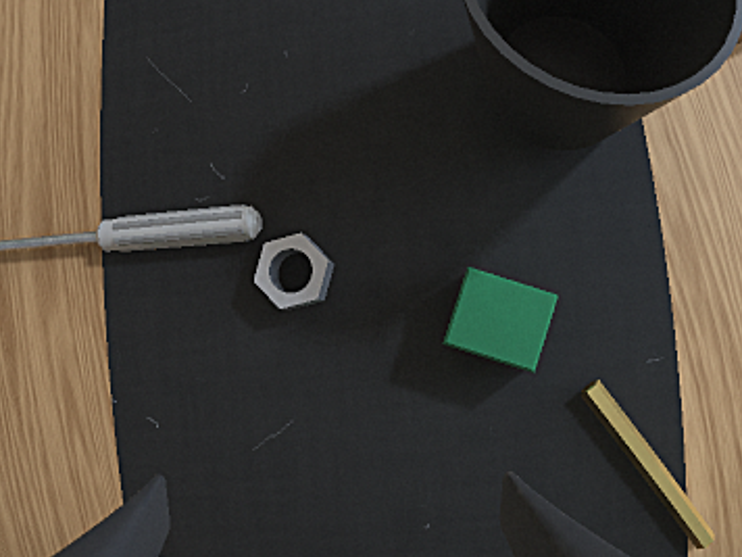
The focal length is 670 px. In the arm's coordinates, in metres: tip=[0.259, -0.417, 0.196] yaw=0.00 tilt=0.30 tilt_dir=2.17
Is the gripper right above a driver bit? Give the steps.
Driver bit: pixel (647, 464)
Going straight down, the gripper lands at: (379, 438)
Gap right in the picture ≈ 0.102 m
Gap up in the picture ≈ -0.012 m
Picture right, in the arm's axes = (cos(yaw), sin(yaw)) = (cos(0.00), sin(0.00)) = (1.000, 0.000)
Picture up, in the arm's axes = (-sin(yaw), cos(yaw)) = (0.000, 1.000)
Move = gap right × picture right + gap up × picture up = 0.102 × (1.000, 0.000) + (-0.012) × (0.000, 1.000) = (0.102, -0.012) m
Target = tip + move = (0.259, -0.417) + (0.102, -0.012) = (0.361, -0.429) m
Length of the move = √(0.102² + (-0.012)²) = 0.103 m
Lined up (within 0.02 m)? 0.103 ≥ 0.02, so no
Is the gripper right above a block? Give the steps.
Block: pixel (501, 320)
Going straight down, the gripper lands at: (379, 438)
Gap right in the picture ≈ 0.045 m
Gap up in the picture ≈ 0.044 m
Picture right, in the arm's axes = (cos(yaw), sin(yaw)) = (cos(0.00), sin(0.00)) = (1.000, 0.000)
Picture up, in the arm's axes = (-sin(yaw), cos(yaw)) = (0.000, 1.000)
Move = gap right × picture right + gap up × picture up = 0.045 × (1.000, 0.000) + 0.044 × (0.000, 1.000) = (0.045, 0.044) m
Target = tip + move = (0.259, -0.417) + (0.045, 0.044) = (0.304, -0.373) m
Length of the move = √(0.045² + 0.044²) = 0.063 m
Lined up (within 0.02 m)? 0.063 ≥ 0.02, so no
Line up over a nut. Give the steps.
Nut: pixel (274, 263)
Going straight down, the gripper lands at: (379, 438)
Gap right in the picture ≈ -0.039 m
Gap up in the picture ≈ 0.067 m
Picture right, in the arm's axes = (cos(yaw), sin(yaw)) = (cos(0.00), sin(0.00)) = (1.000, 0.000)
Picture up, in the arm's axes = (-sin(yaw), cos(yaw)) = (0.000, 1.000)
Move = gap right × picture right + gap up × picture up = -0.039 × (1.000, 0.000) + 0.067 × (0.000, 1.000) = (-0.039, 0.067) m
Target = tip + move = (0.259, -0.417) + (-0.039, 0.067) = (0.220, -0.350) m
Length of the move = √((-0.039)² + 0.067²) = 0.078 m
Lined up before moving (within 0.02 m)? 0.078 ≥ 0.02, so no
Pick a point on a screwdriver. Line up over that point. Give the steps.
Screwdriver: pixel (151, 232)
Going straight down, the gripper lands at: (379, 438)
Gap right in the picture ≈ -0.090 m
Gap up in the picture ≈ 0.080 m
Picture right, in the arm's axes = (cos(yaw), sin(yaw)) = (cos(0.00), sin(0.00)) = (1.000, 0.000)
Picture up, in the arm's axes = (-sin(yaw), cos(yaw)) = (0.000, 1.000)
Move = gap right × picture right + gap up × picture up = -0.090 × (1.000, 0.000) + 0.080 × (0.000, 1.000) = (-0.090, 0.080) m
Target = tip + move = (0.259, -0.417) + (-0.090, 0.080) = (0.169, -0.337) m
Length of the move = √((-0.090)² + 0.080²) = 0.120 m
Lined up before moving (within 0.02 m)? 0.120 ≥ 0.02, so no
